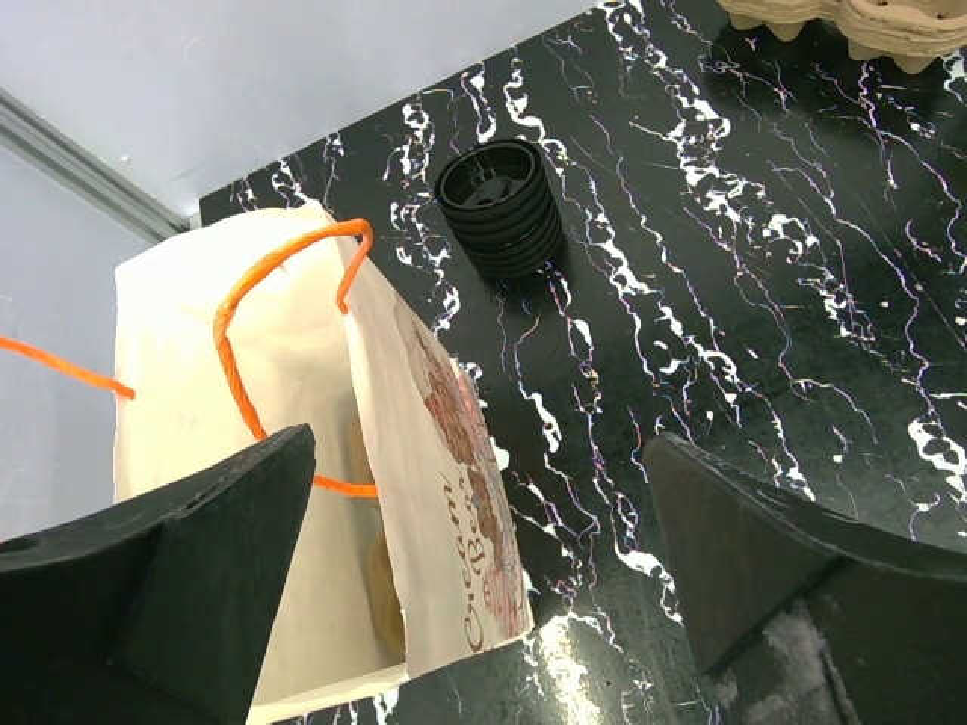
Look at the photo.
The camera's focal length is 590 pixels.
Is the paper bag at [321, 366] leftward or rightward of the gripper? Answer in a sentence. With the gripper as reference, the paper bag at [321, 366] sits to the left.
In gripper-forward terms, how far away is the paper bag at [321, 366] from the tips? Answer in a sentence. Looking down the gripper's axis, the fingertips are behind the paper bag at [321, 366] by 19.6 cm.
